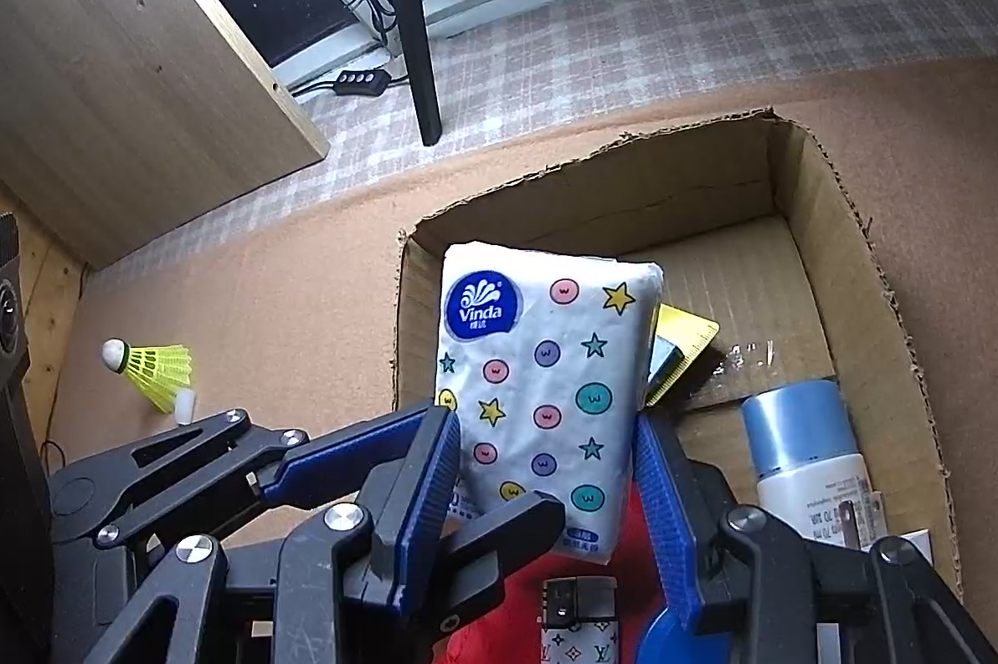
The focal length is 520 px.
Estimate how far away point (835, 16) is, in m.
0.256
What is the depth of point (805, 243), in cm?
19.3
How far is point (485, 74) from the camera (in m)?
0.351
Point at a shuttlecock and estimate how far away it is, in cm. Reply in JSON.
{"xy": [156, 368], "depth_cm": 33.4}
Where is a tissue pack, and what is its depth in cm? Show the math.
Position in the image: (546, 393)
Endpoints: (436, 390), (636, 414)
Apparent size = sqrt((636 - 436)^2 + (414 - 390)^2) = 201 px
Actual size: about 4.8 cm
Depth = focal length * actual size / apparent size = 520 * 4.8 / 201 = 12.4 cm
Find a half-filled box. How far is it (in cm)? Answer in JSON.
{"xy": [793, 176], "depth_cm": 18.4}
